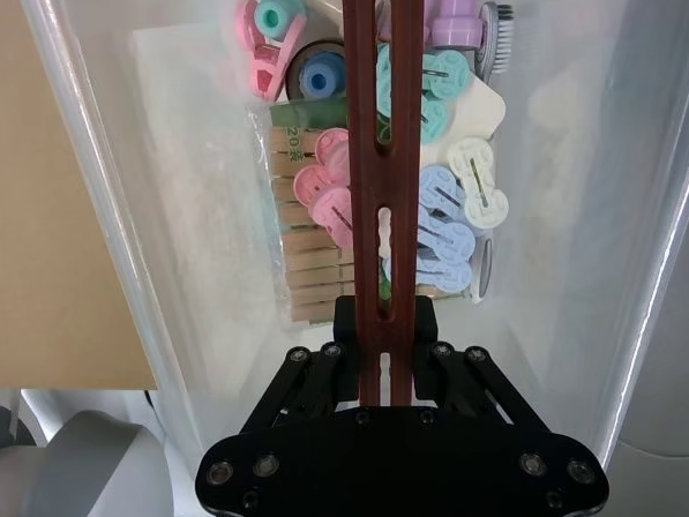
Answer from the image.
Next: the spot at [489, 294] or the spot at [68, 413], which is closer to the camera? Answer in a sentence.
Out of the spot at [489, 294] and the spot at [68, 413], closest to the camera is the spot at [489, 294].
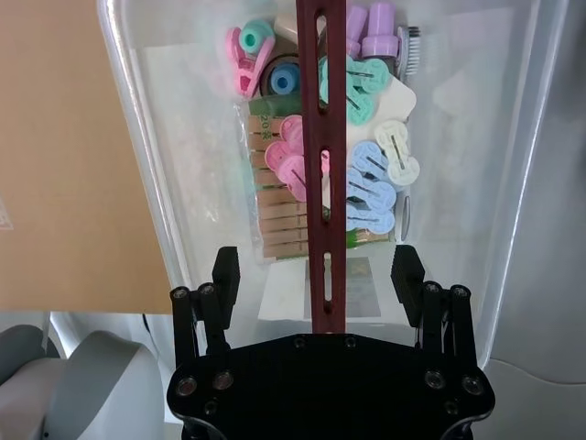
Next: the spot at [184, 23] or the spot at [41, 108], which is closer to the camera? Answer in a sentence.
Out of the spot at [184, 23] and the spot at [41, 108], closest to the camera is the spot at [184, 23].
